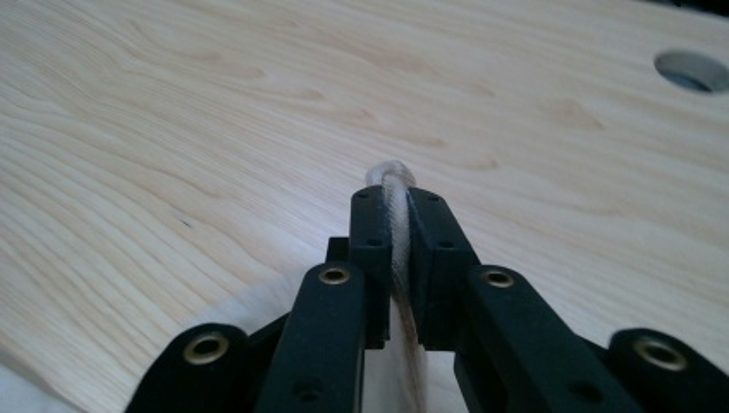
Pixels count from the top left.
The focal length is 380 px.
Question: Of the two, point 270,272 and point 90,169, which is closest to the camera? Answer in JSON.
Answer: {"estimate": "point 270,272"}

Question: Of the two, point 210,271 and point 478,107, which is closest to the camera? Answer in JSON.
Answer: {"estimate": "point 210,271"}

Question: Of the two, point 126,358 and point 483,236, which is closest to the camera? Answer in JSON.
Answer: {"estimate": "point 126,358"}

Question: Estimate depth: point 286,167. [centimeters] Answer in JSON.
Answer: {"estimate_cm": 21}

